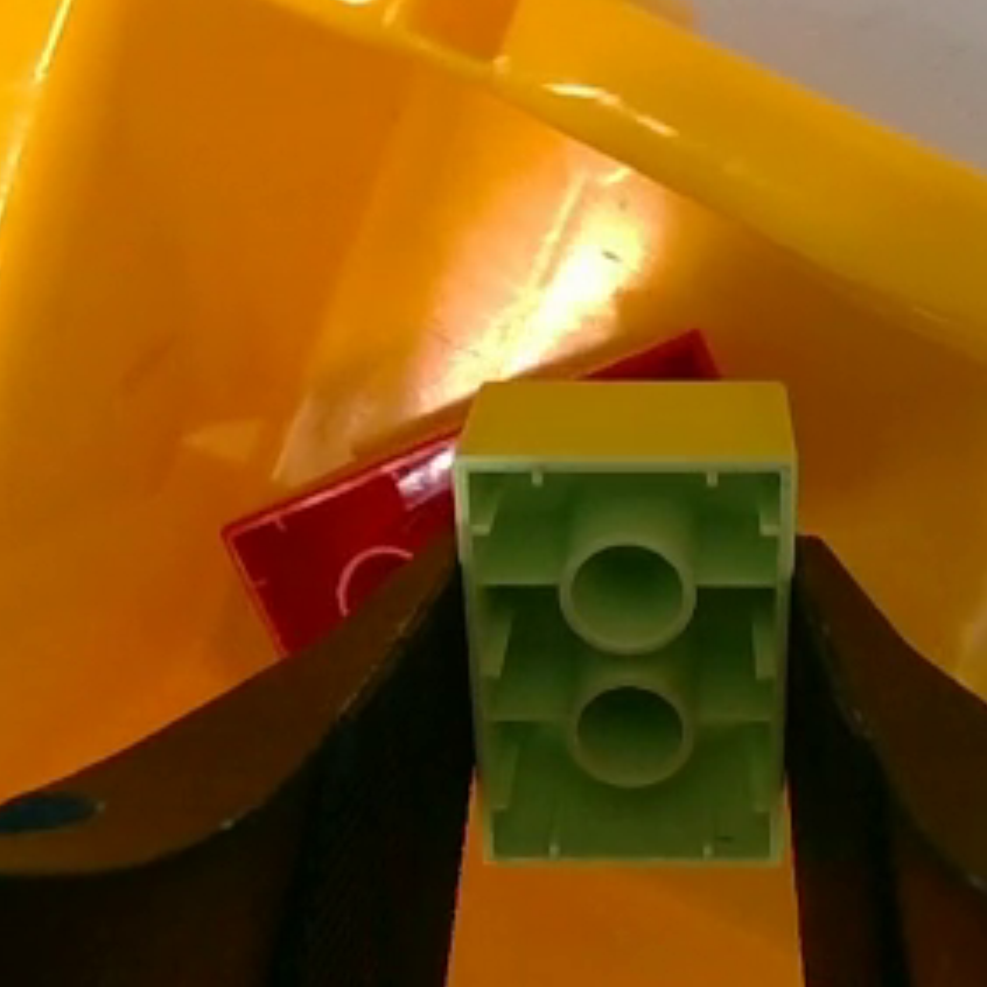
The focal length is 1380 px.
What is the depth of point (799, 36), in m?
0.17
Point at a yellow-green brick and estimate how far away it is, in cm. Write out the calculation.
Location: (628, 659)
Opposite edges: (624, 386), (624, 859)
Span in the image = 859 - 386 = 473 px
Actual span: about 4.6 cm
Distance from the camera = focal length * actual span / span in the image = 1380 * 4.6 / 473 = 13.4 cm
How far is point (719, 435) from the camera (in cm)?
13.0
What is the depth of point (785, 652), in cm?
12.9
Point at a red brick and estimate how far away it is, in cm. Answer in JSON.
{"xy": [351, 530], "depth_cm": 16.3}
